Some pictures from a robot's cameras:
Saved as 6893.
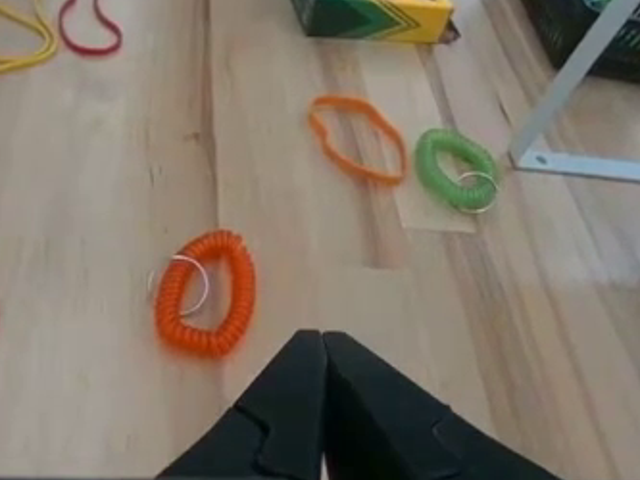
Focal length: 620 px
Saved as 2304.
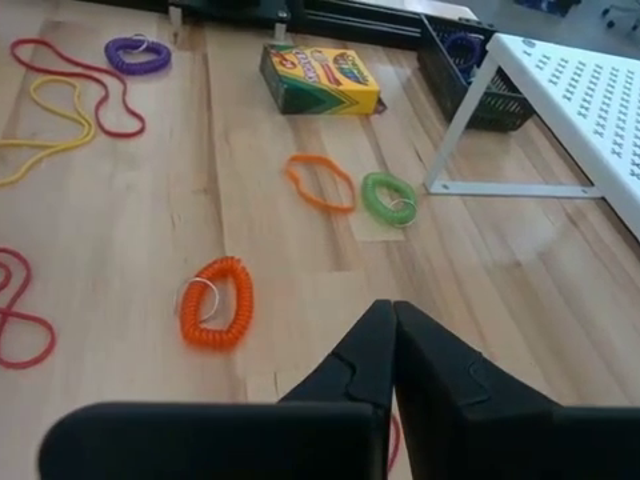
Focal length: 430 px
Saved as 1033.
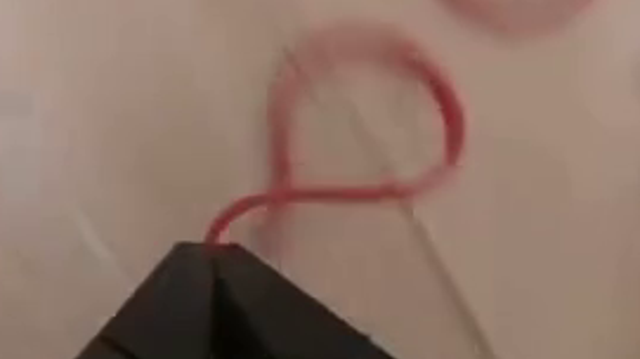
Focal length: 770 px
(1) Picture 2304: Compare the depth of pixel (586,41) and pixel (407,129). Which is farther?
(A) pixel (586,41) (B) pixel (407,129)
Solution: A
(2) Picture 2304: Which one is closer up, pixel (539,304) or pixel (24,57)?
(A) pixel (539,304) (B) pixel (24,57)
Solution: A
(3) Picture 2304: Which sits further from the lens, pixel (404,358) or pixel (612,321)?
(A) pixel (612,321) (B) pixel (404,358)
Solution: A
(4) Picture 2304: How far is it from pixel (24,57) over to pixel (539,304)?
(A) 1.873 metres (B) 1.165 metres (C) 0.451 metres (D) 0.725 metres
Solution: C
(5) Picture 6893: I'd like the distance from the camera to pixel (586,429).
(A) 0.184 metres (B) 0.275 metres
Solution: B
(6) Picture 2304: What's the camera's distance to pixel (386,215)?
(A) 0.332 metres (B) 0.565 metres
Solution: A
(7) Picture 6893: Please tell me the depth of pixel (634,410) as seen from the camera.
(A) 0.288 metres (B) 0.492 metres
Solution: A
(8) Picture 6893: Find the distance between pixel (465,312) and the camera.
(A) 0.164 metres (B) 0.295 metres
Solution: B
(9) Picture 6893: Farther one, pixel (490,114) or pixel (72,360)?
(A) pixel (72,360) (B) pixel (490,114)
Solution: B
